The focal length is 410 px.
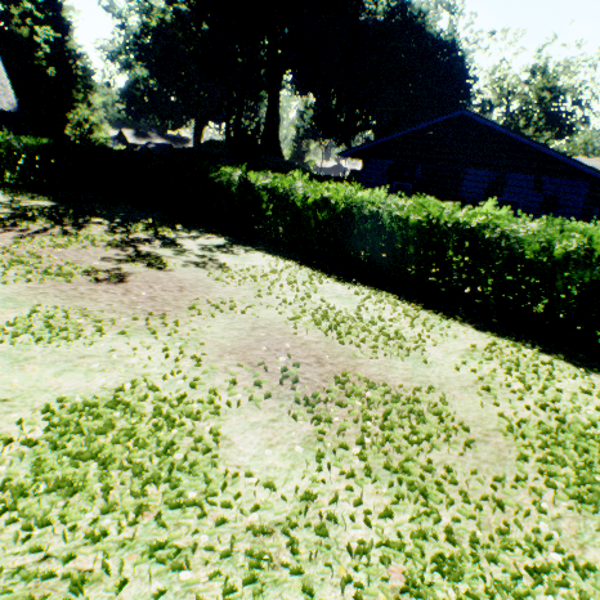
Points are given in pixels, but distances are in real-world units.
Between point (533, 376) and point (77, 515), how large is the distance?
6375mm

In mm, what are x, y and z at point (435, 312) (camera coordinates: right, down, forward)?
(3072, 281, 9018)

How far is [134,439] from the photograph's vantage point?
13.8 feet

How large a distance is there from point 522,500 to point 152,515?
3309 mm

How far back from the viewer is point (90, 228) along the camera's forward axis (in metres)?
13.7

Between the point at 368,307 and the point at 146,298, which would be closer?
the point at 146,298

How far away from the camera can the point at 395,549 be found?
312 centimetres

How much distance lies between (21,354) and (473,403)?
6141 mm

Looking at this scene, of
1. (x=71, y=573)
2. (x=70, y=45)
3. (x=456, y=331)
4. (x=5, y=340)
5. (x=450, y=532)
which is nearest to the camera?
(x=71, y=573)

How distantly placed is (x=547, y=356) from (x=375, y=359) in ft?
12.0

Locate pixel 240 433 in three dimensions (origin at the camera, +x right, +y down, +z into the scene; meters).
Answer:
(-0.61, 1.41, 4.42)

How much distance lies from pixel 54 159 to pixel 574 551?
25.1 m

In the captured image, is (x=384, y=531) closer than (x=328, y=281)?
Yes

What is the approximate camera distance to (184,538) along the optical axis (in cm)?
324

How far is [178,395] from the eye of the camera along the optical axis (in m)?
4.87

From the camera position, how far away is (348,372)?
5.74 m

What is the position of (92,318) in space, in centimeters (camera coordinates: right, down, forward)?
(-343, 31, 722)

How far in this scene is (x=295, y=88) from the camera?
173ft

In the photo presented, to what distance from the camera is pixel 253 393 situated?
204 inches

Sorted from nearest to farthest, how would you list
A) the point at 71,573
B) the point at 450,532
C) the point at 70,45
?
the point at 71,573, the point at 450,532, the point at 70,45

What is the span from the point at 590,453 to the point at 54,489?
5483mm

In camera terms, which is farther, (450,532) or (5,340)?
(5,340)

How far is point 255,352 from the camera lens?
6.29 metres
